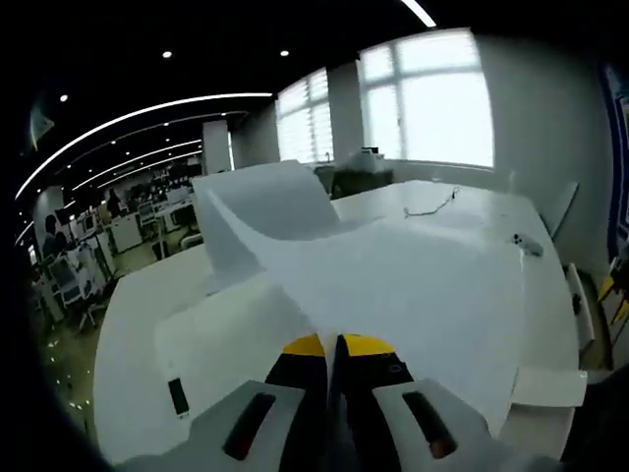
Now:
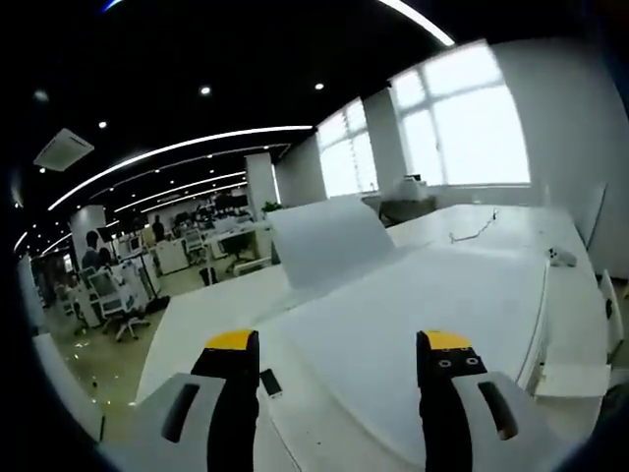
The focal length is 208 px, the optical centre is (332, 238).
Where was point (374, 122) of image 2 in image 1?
[336, 93]
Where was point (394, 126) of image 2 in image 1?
[357, 98]
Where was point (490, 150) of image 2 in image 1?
[455, 132]
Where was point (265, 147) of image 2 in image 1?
[223, 115]
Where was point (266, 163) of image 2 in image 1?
[223, 131]
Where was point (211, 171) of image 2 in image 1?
[167, 140]
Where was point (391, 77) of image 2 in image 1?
[361, 50]
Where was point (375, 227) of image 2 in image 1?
[320, 197]
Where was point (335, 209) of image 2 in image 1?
[277, 176]
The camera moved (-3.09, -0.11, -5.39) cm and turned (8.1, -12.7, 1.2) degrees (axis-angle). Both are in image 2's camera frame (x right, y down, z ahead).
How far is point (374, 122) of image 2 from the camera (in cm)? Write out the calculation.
In image 1: (336, 93)
Lens distortion: too large to triangulate
Estimated depth: about 293.2 cm
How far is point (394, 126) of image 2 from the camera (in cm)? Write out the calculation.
In image 1: (357, 98)
Lens distortion: too large to triangulate
Estimated depth: about 265.9 cm
